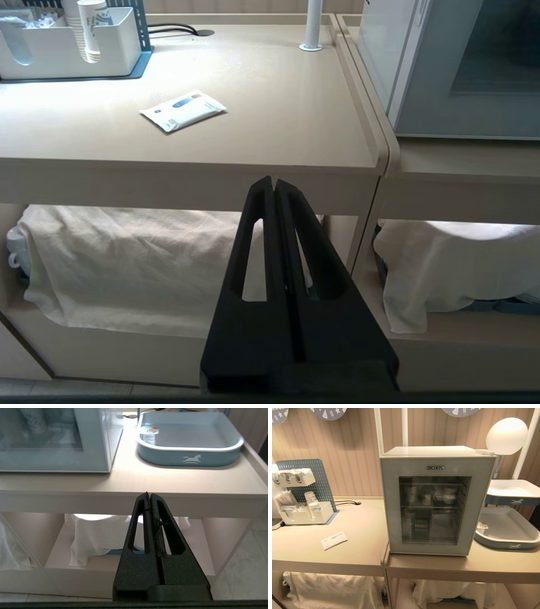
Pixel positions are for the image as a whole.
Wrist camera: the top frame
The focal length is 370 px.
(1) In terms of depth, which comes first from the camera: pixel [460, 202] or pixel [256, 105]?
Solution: pixel [460, 202]
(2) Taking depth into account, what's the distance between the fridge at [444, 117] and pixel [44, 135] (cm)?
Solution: 62.1 centimetres
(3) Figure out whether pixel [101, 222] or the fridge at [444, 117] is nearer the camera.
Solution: the fridge at [444, 117]
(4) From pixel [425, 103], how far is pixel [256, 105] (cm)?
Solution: 27.6 centimetres
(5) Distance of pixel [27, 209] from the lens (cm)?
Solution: 87.3 centimetres
